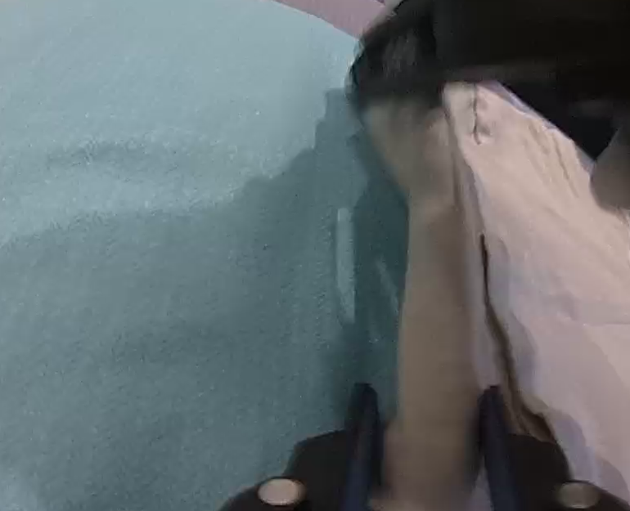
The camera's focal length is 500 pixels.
Based on this photo, what's the distance between point (286, 189) and point (564, 142), in cm?
Approx. 23.0 cm.
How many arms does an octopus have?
An octopus has eight arms.
checking depth order, the pale garment at (555, 243) or the point at (56, 243) nearer the camera?
The point at (56, 243).
Estimate how far from the lens the blanket at (81, 212) is. Measure in cm.
Approx. 11.9 cm.
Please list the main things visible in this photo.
Teal fabric, pale cloth, dark gripper parts
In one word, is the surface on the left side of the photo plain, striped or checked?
Plain
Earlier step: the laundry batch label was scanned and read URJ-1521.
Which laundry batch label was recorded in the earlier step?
URJ-1521
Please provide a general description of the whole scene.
The photo shows a soft teal fabric surface with a pale piece of cloth lying along the right side. Dark gripper parts appear at the bottom edge, and a blurred dark object is at the upper right. A shadow falls across much of the surface.
